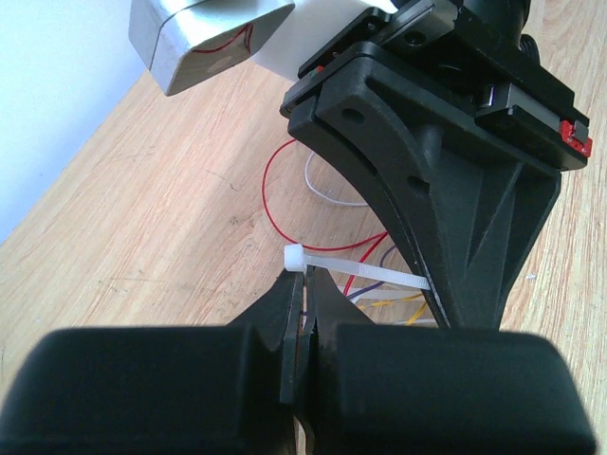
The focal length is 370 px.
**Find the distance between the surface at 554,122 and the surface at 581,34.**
25.8 cm

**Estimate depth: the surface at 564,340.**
19.4 cm

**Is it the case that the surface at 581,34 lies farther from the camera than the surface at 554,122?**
yes

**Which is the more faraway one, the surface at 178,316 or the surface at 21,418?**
the surface at 178,316

